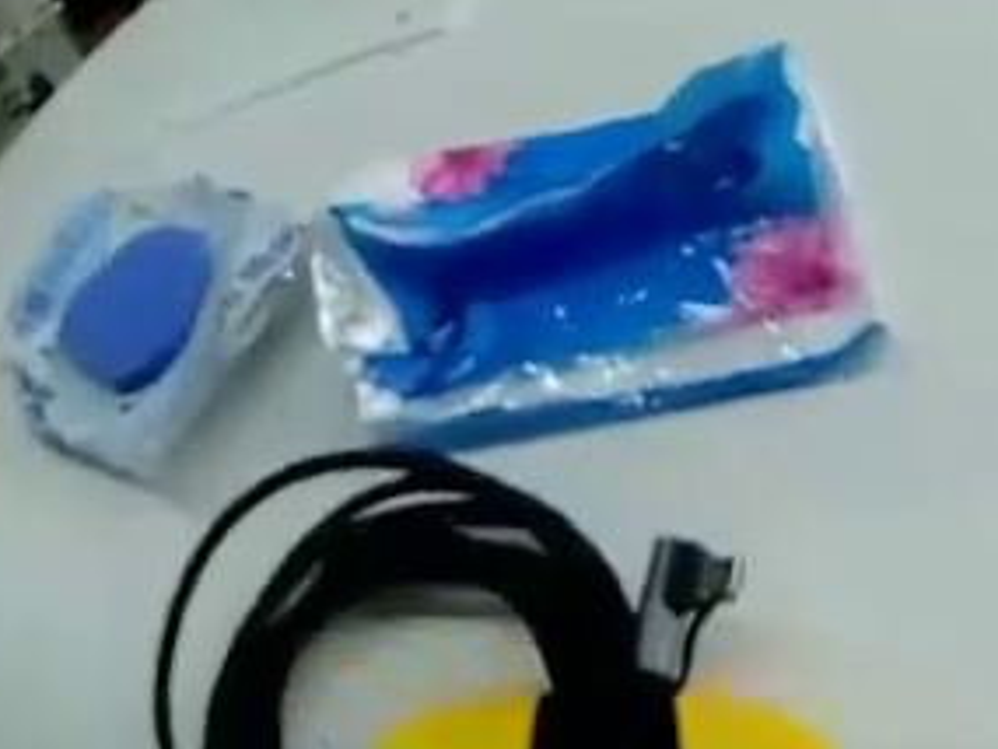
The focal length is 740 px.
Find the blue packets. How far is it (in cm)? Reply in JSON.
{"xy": [600, 250], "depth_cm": 18.4}
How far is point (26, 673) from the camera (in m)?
0.174
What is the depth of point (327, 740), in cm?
13.9
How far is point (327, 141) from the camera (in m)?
0.307
